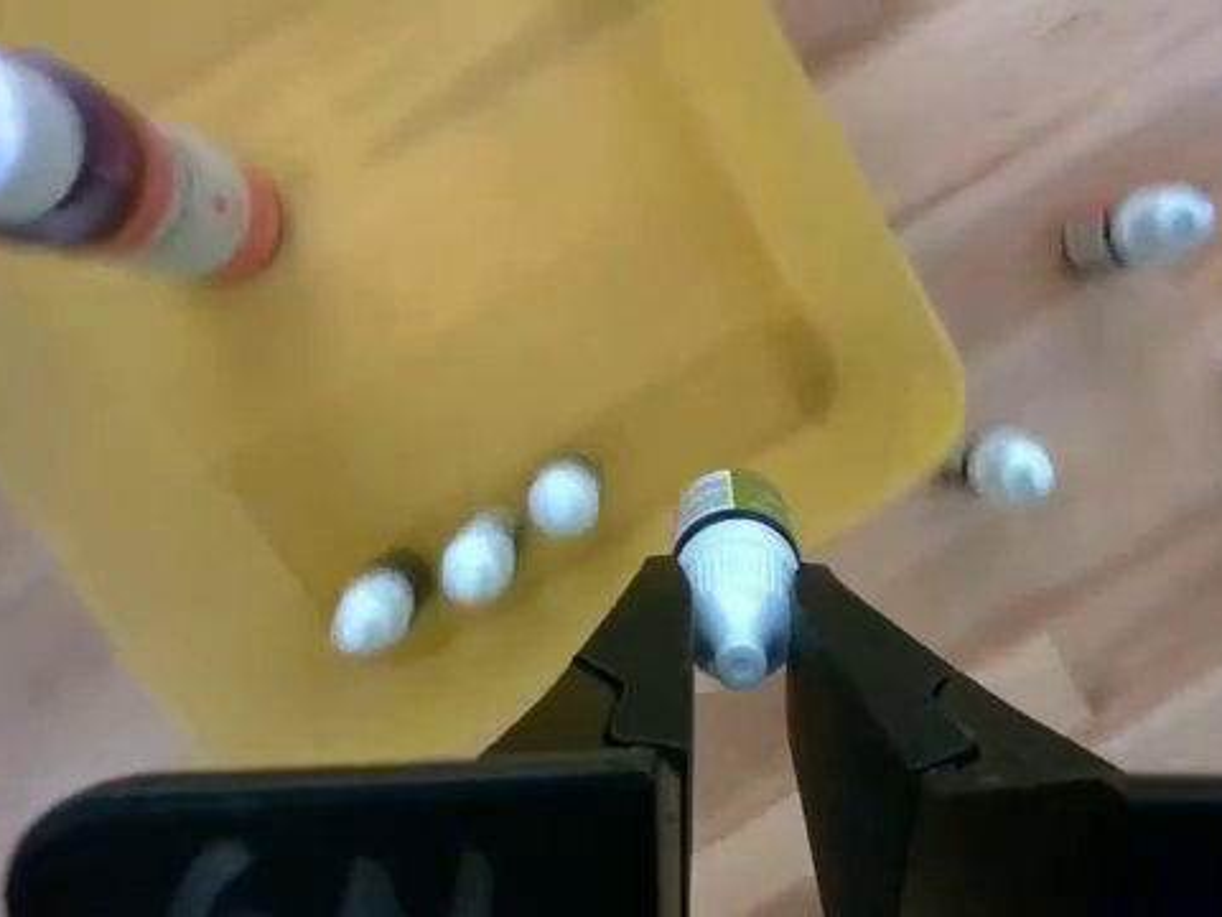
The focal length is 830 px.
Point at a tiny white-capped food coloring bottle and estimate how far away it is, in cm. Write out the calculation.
Position in the image: (734, 587)
Endpoints: (688, 587), (798, 565)
Apparent size = sqrt((798 - 688)^2 + (587 - 565)^2) = 112 px
True size ≈ 1.4 cm
Distance from the camera = focal length * true size / apparent size = 830 * 1.4 / 112 = 10.4 cm
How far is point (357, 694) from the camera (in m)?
0.240
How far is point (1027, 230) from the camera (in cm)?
24.4
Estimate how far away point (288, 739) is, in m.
0.239
